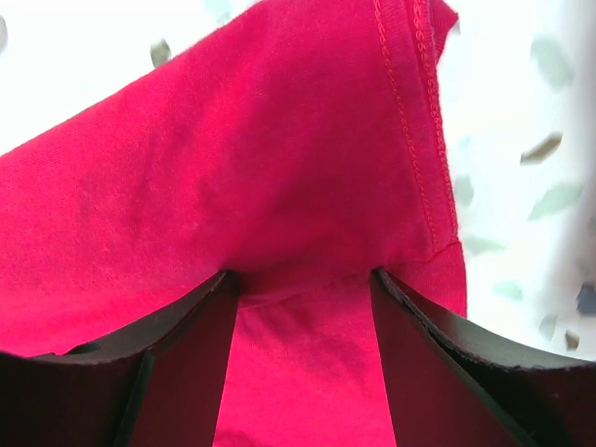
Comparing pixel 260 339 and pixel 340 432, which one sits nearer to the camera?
pixel 260 339

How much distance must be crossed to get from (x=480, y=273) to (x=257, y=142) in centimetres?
10.3

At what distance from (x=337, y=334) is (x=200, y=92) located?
10.7cm

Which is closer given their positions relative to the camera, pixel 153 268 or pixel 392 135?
pixel 392 135

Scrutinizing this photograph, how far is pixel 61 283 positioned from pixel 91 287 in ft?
0.037

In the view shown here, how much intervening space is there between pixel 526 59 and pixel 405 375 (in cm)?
10.2

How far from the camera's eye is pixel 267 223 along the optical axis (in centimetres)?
13.5

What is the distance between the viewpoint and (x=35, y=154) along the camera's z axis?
129 mm

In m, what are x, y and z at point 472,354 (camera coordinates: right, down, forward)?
(0.030, 0.023, 0.065)

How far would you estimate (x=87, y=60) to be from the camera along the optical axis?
11.8 cm

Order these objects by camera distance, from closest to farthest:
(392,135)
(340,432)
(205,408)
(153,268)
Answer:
1. (205,408)
2. (392,135)
3. (153,268)
4. (340,432)

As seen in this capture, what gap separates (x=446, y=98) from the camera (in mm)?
123

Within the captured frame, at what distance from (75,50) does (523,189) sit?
15.5 cm

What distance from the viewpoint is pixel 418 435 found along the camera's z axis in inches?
3.38

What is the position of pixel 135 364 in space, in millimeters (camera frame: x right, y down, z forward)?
(-27, 23, 63)

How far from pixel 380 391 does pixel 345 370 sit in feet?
0.071

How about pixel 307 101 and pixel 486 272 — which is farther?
pixel 486 272

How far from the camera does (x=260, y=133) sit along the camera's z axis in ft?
0.402

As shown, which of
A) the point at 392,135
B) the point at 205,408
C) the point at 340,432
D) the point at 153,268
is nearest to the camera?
the point at 205,408

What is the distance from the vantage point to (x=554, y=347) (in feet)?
0.568

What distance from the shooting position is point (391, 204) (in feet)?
0.435

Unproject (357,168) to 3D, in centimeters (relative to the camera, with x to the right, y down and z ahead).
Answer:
(2.0, -1.8, 12.8)

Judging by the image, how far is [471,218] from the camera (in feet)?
0.468
